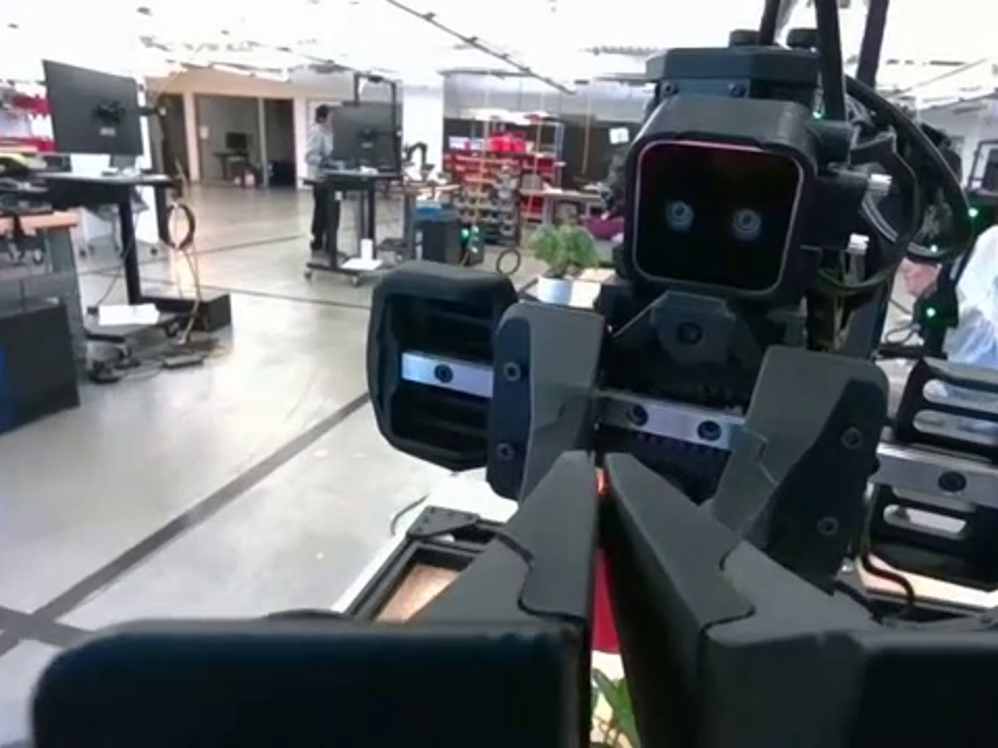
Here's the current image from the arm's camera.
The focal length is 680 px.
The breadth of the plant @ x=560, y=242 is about 0.16 m.
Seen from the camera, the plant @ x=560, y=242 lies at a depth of 1.85 m.
